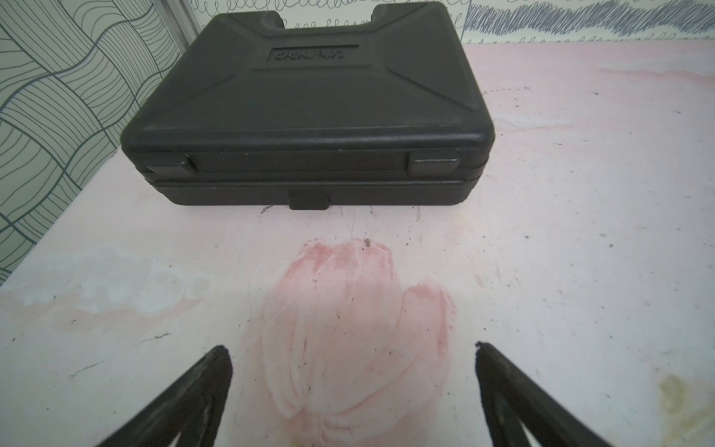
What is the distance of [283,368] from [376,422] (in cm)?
5.4

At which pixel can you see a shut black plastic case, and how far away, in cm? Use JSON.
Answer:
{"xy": [308, 108], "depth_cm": 15.4}

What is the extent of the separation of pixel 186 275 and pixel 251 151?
0.093 m

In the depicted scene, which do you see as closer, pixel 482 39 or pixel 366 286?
pixel 366 286

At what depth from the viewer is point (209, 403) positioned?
84 millimetres

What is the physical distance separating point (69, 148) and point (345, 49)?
283 millimetres

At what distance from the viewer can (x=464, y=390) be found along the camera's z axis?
126 millimetres

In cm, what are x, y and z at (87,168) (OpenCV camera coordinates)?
(-27.7, -4.8, 26.1)

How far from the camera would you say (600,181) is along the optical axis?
0.191m

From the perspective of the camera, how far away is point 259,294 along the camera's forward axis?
6.29 inches

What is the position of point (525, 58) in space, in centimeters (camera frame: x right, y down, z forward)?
(20.3, -17.5, 29.5)

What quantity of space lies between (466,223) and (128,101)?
39.6cm

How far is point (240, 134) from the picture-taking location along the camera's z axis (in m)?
0.148

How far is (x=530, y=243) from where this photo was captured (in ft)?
0.548

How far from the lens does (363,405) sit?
0.125 m

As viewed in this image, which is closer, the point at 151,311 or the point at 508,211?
the point at 151,311

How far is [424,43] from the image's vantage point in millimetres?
190
